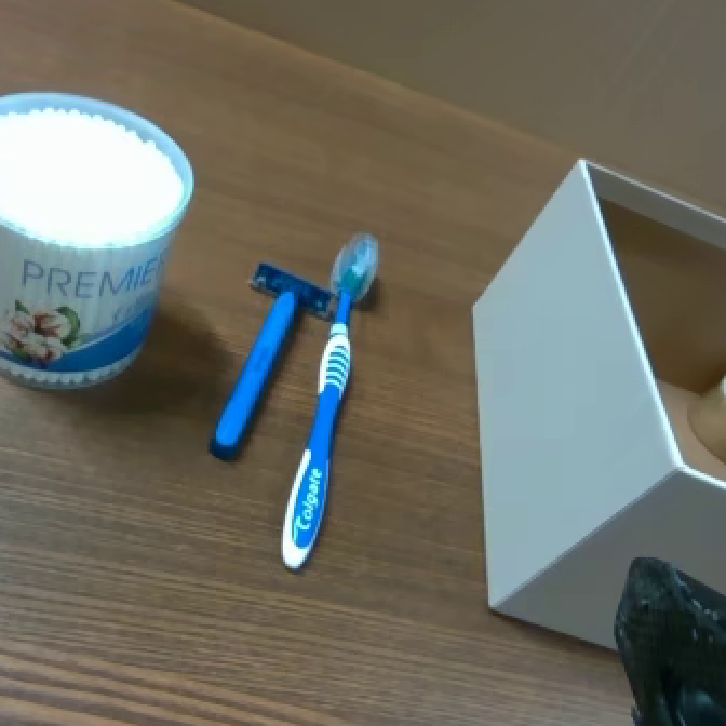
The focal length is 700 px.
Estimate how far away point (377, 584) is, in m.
0.262
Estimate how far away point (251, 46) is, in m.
0.542
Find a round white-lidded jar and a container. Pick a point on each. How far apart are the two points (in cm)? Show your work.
Round white-lidded jar: at (72, 171), depth ~ 24.0 cm
Container: at (57, 292), depth ~ 23.5 cm
Gap in the image plane ~ 4.2 cm
Depth gap = 24.0 - 23.5 = 0.5 cm
Straight-line distance = sqrt(gap in the image plane**2 + depth gap**2) = sqrt(4.2**2 + 0.5**2) = 4.2 cm
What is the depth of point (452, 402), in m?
0.343
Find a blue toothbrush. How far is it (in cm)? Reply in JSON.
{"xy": [359, 258], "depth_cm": 36.2}
